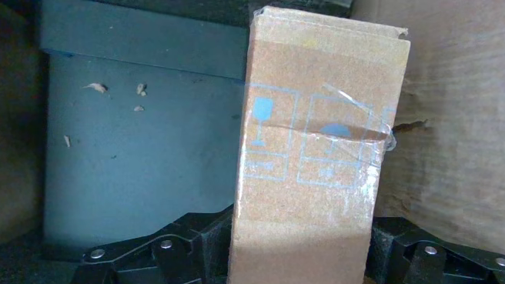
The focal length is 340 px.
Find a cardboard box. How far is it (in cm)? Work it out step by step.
Pixel: (314, 138)
Opposite edges: (238, 174), (375, 189)
Apparent size = √((375 − 238)² + (189 − 174)²) = 138 px
Real size ≈ 4.9 cm
Distance = focal length × real size / apparent size = 340 × 4.9 / 138 = 12.1 cm
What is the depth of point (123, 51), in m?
0.251
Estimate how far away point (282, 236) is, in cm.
12.2
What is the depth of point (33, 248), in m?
0.278
